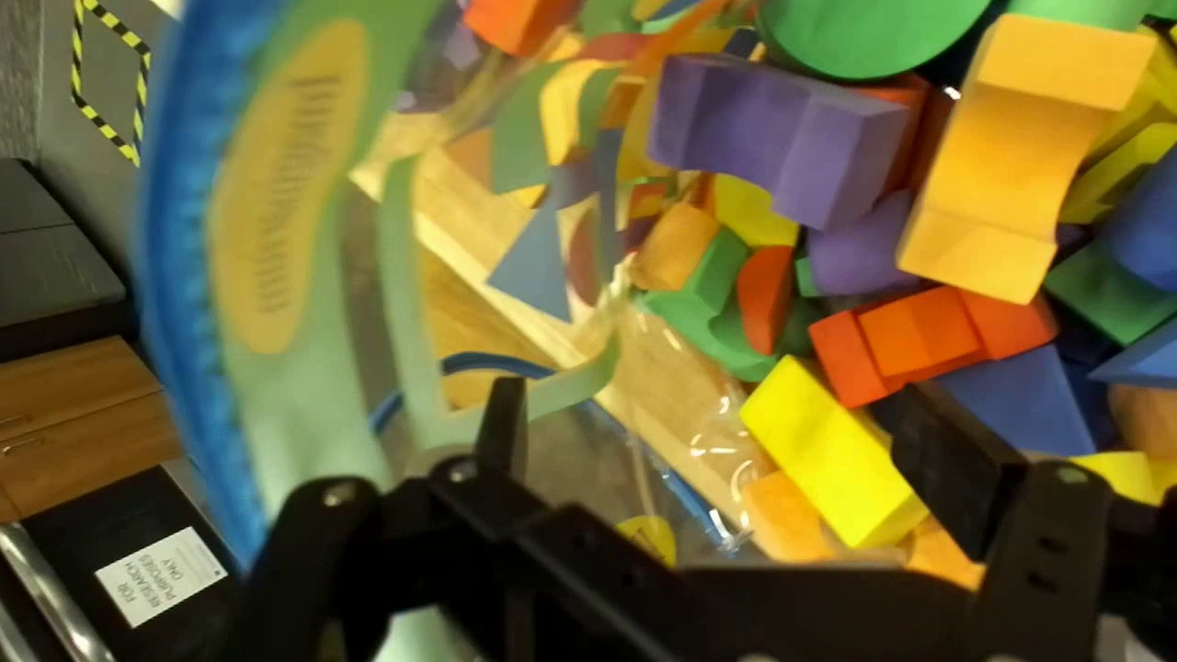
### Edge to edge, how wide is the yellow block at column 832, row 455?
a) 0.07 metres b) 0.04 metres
b

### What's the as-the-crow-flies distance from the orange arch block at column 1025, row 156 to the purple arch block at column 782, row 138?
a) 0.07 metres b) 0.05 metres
a

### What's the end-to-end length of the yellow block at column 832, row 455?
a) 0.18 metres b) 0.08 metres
b

